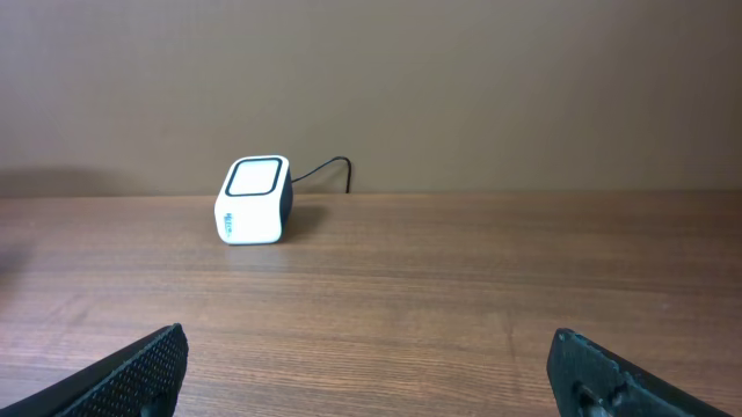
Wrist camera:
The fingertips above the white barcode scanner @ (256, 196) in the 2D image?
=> no
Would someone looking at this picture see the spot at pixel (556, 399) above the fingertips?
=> no
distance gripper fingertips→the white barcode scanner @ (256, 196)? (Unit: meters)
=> 0.431
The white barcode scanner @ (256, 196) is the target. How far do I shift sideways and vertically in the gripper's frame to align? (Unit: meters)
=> left by 0.149, down by 0.122
